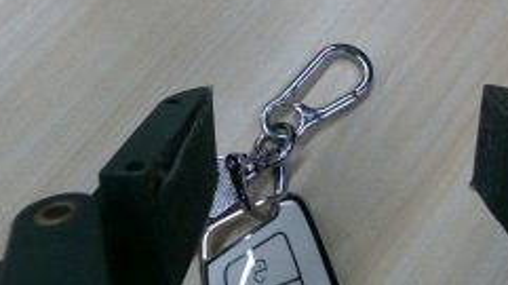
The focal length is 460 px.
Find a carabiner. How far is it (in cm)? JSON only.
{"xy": [310, 115], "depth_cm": 15.4}
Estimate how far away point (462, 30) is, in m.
0.171
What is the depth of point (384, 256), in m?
0.140
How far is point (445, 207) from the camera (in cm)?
14.6
